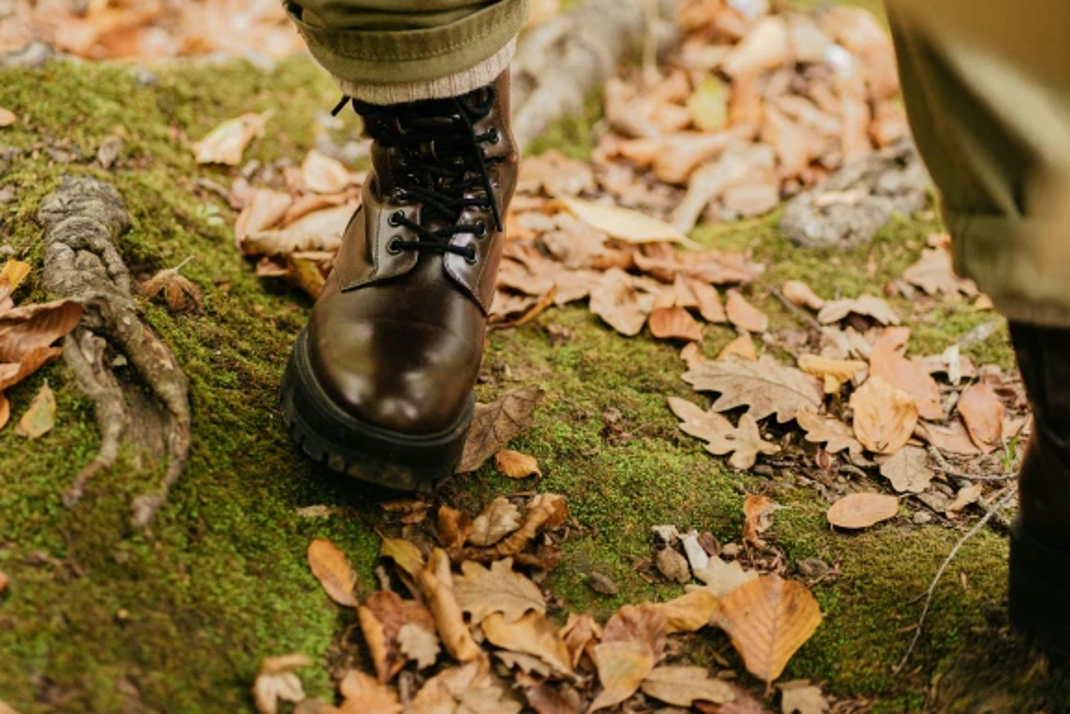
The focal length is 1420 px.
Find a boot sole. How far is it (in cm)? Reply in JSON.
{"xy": [362, 436], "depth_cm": 79.9}
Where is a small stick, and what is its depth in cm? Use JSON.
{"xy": [944, 568], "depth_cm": 83.5}
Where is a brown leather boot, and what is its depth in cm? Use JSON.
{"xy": [408, 293], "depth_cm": 86.1}
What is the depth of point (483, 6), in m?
0.836
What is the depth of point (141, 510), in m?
0.762
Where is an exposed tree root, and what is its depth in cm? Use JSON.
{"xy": [123, 329], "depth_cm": 85.0}
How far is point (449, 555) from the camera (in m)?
0.821
